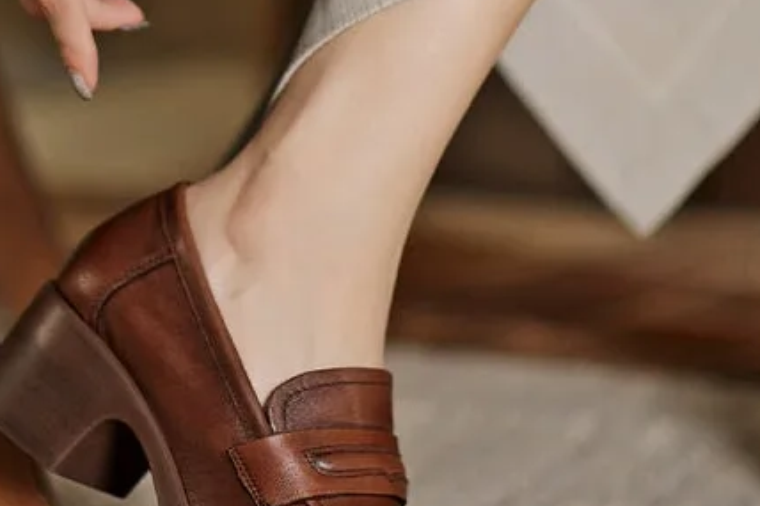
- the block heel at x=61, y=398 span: 72 mm.
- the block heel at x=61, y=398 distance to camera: 992 mm.
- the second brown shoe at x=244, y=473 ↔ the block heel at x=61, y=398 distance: 84 mm.
